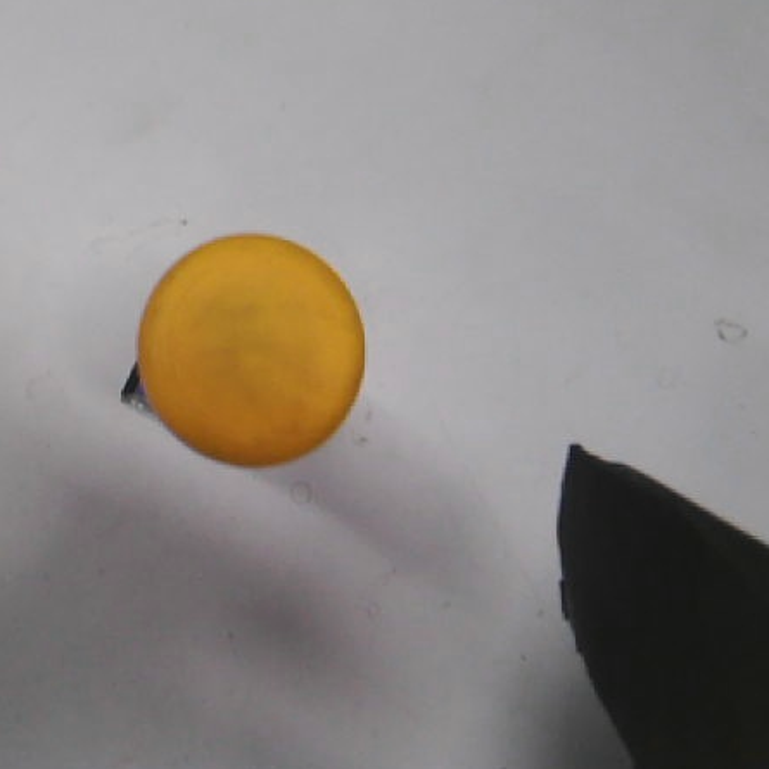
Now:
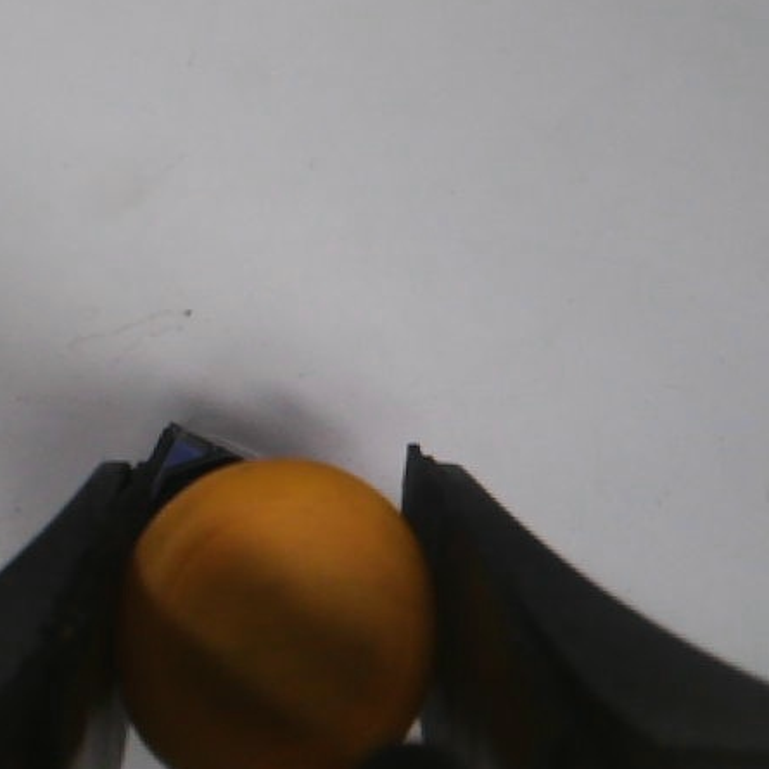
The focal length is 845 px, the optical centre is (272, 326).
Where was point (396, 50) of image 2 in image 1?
[351, 19]
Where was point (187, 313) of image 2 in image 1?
[184, 222]
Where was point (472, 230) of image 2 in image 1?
[414, 160]
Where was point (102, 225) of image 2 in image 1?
[116, 152]
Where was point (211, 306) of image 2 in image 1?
[203, 216]
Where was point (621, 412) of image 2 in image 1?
[538, 306]
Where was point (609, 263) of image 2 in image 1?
[526, 187]
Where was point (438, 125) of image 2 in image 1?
[385, 77]
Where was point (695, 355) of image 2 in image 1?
[599, 261]
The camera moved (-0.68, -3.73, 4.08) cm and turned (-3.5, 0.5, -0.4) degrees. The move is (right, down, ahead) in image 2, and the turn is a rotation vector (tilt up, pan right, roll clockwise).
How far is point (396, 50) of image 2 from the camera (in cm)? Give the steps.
In image 1: (351, 19)
Lens distortion: small
With the camera's turn undone = (351, 19) rotated by (3.5, -0.5, 0.4) degrees = (348, -40)
Shift in y = -40 − 50 = -90 px
Pixels from centre = -40 − 326 = -366 px
Depth = (focal length × move down − pixels from centre × move ahead) / shift = (845 × (-3.73) − (-366) × 4.08) / (-90) = (-3151.85 − (-1493.28)) / (-90) = -1658.57 / (-90) = 18.4 cm
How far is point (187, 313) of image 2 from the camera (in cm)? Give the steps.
In image 1: (184, 222)
Lens distortion: small
With the camera's turn undone = (184, 222) rotated by (3.5, -0.5, 0.4) degrees = (177, 168)
Shift in y = 168 − 313 = -145 px
Pixels from centre = 168 − 326 = -158 px
Depth = (focal length × move down − pixels from centre × move ahead) / shift = (845 × (-3.73) − (-158) × 4.08) / (-145) = (-3151.85 − (-644.64)) / (-145) = -2507.21 / (-145) = 17.3 cm
